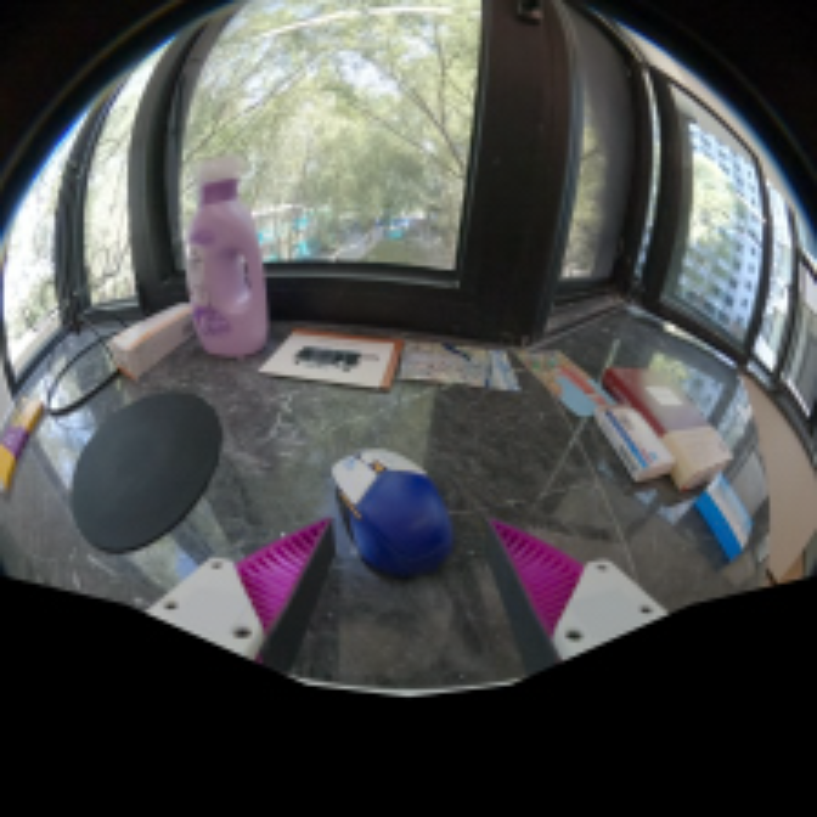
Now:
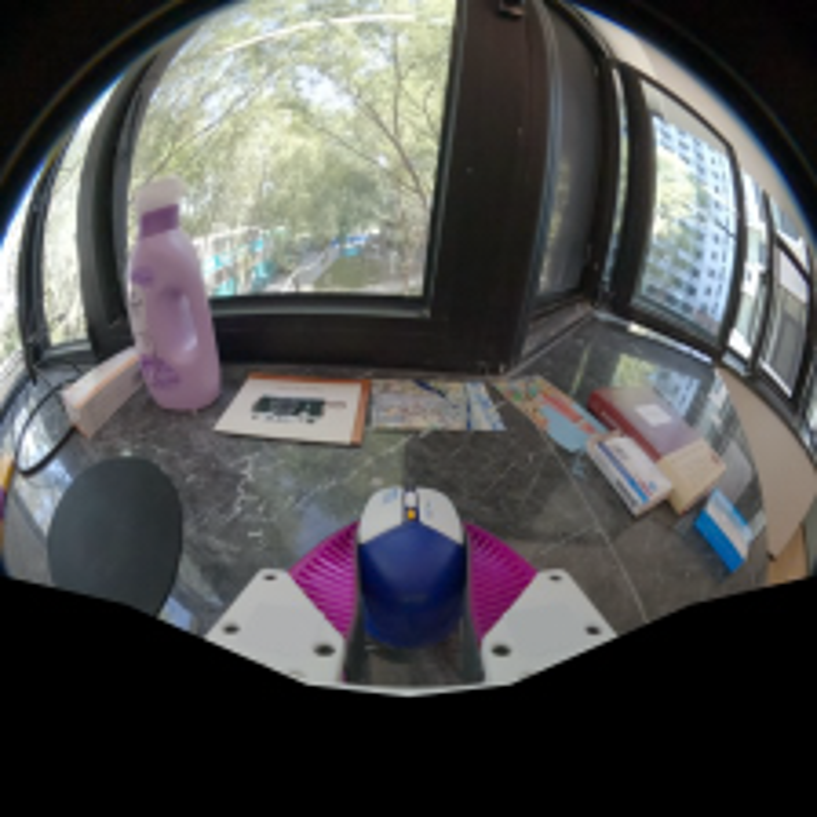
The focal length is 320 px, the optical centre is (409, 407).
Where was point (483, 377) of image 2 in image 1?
[506, 347]
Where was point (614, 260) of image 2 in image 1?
[645, 257]
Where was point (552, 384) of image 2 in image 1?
[571, 360]
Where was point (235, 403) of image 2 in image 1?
[279, 352]
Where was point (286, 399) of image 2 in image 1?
[326, 351]
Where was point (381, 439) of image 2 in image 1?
[407, 387]
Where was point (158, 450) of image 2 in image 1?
[204, 387]
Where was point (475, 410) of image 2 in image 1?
[495, 372]
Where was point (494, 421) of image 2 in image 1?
[511, 383]
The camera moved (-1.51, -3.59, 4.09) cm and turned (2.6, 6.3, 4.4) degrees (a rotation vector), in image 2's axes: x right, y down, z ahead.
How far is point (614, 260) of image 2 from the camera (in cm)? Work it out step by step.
Match in image 1: (645, 257)
Lens distortion: too large to triangulate
Depth ~ 80.5 cm
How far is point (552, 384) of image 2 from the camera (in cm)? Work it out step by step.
Match in image 1: (571, 360)
Lens distortion: too large to triangulate
Depth ~ 44.6 cm
